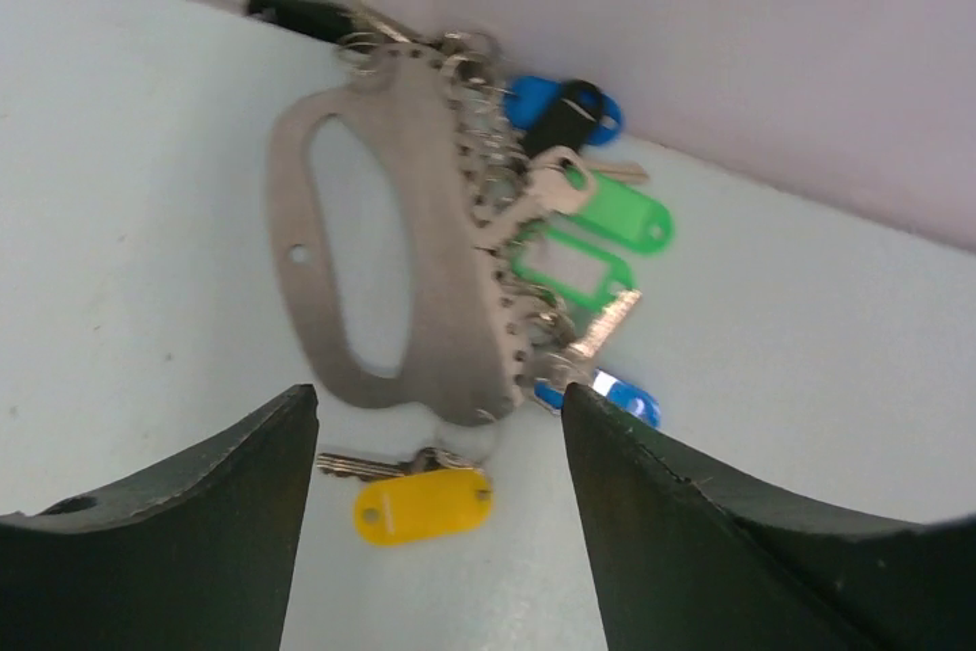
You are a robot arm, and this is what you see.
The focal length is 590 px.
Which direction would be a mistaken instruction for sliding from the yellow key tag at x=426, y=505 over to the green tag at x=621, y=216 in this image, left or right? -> Left
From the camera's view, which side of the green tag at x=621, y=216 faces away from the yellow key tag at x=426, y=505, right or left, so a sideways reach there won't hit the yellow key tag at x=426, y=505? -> Right
